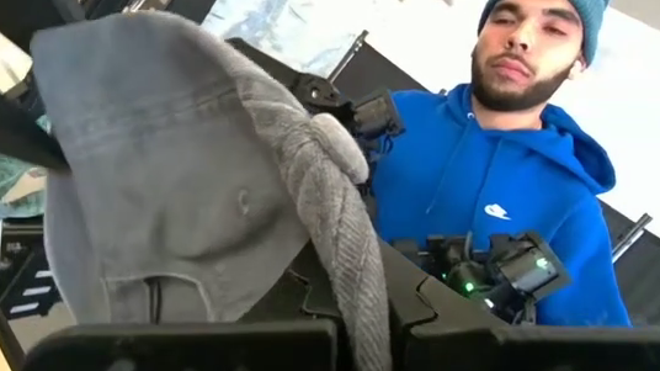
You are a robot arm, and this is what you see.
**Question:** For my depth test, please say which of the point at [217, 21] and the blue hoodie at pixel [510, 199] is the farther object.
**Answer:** The point at [217, 21] sits farther back.

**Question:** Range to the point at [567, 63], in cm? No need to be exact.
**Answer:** I'd say 64 centimetres.

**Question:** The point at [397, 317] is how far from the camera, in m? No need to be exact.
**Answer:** Close to 0.06 metres.

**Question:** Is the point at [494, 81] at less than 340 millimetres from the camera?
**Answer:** No.

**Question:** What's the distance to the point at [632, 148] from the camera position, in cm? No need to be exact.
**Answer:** 233 centimetres.

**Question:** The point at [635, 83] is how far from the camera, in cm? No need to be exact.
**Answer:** Roughly 243 centimetres.

